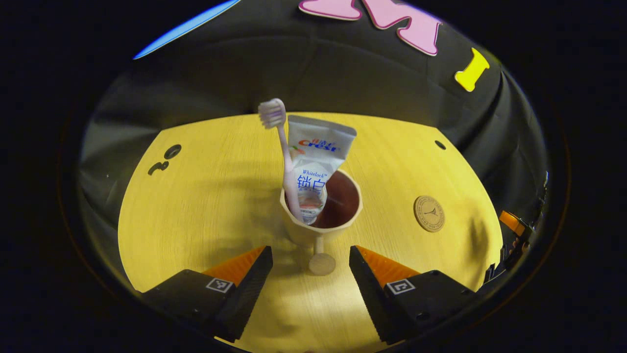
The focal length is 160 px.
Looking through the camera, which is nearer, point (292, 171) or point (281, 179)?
point (292, 171)

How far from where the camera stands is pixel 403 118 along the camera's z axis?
0.42 meters

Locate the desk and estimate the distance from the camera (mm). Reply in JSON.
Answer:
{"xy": [206, 196], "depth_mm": 214}

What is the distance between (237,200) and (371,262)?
8.01 inches

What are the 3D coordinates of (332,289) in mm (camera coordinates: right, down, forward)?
(26, 161, 157)

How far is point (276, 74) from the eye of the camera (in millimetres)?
249

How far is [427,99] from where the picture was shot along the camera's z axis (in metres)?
0.33

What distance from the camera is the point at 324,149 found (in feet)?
0.37

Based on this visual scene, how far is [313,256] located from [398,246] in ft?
0.58

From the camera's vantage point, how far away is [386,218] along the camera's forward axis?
23.5 cm

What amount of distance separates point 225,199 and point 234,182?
39mm

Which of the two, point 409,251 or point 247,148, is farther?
point 247,148

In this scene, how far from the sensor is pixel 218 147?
284 millimetres

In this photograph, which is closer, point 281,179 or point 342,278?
point 342,278

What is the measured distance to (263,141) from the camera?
1.015 ft

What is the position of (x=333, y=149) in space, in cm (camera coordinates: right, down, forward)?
(1.6, -2.5, 11.1)

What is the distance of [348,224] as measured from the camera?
12.8 cm

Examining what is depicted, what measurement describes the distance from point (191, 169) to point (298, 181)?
9.76 inches
